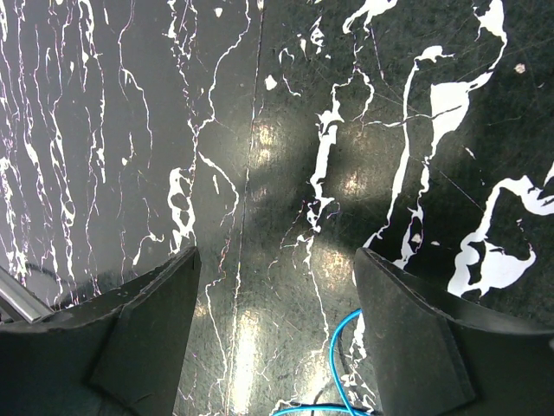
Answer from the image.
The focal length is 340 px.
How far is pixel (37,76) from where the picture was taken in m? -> Looks like 0.291 m.
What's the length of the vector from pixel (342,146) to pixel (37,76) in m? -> The distance is about 0.292 m.
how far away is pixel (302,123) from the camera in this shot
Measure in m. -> Close to 0.156 m.
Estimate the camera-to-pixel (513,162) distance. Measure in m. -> Somewhere near 0.114 m.
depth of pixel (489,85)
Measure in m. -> 0.114 m from the camera.
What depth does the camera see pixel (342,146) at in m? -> That's 0.147 m.
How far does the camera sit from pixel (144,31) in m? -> It's 0.204 m away.
